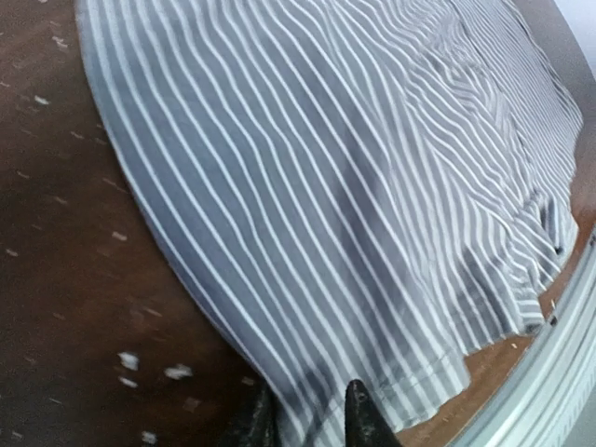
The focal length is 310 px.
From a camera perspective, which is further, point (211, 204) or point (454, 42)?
point (454, 42)

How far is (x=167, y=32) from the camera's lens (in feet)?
0.296

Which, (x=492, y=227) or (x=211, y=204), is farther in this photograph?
(x=492, y=227)

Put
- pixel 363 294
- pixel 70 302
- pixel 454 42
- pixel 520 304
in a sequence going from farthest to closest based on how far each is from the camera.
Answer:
1. pixel 454 42
2. pixel 520 304
3. pixel 363 294
4. pixel 70 302

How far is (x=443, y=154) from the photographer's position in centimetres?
13.3

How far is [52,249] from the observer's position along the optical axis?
0.240 ft

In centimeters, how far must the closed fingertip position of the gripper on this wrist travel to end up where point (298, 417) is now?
1.3

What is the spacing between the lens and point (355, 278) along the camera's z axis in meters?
0.107

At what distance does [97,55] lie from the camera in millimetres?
80

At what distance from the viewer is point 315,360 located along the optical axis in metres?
0.100

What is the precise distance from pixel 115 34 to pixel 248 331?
0.114 metres

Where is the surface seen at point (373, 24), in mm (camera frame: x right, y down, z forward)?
(32, -100, 126)

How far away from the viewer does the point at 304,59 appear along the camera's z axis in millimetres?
110

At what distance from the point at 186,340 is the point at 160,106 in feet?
0.245

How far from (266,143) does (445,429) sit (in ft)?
0.502

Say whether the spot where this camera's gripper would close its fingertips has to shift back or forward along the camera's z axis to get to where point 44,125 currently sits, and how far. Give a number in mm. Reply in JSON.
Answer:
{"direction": "back", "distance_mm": 20}

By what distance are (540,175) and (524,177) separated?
27 mm

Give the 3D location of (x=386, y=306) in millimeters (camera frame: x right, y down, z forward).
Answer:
(29, 27, 108)

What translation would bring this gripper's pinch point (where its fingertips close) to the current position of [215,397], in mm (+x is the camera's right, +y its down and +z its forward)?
(-30, 1, -5)

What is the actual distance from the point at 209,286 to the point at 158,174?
0.124 ft

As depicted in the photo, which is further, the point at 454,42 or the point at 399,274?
the point at 454,42

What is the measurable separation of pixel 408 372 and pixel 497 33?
244 mm

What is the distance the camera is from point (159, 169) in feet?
0.289

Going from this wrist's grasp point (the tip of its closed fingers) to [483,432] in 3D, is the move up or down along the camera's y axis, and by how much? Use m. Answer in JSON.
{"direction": "down", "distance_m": 0.070}

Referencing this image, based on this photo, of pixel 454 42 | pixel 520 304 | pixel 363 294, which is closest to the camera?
pixel 363 294

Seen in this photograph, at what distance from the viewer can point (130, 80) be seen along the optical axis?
85mm

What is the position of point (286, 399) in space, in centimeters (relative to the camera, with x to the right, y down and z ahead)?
(-0.7, 5.6, 9.5)
